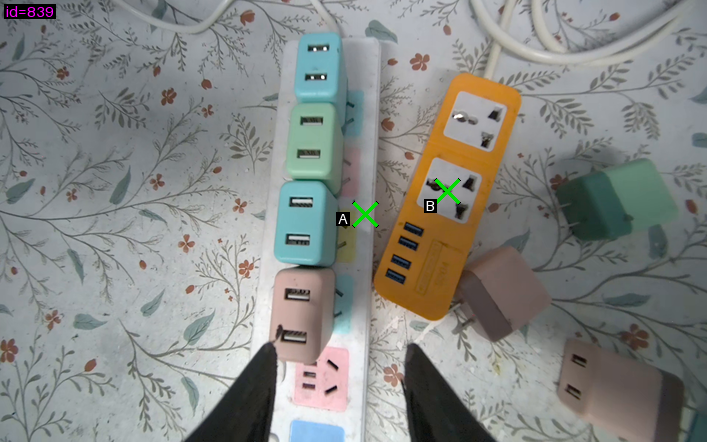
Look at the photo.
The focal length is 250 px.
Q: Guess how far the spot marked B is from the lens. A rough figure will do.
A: 0.17 m.
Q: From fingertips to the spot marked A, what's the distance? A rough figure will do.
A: 0.09 m.
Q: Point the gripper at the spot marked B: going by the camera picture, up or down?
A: Up.
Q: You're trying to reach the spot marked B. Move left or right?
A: Right.
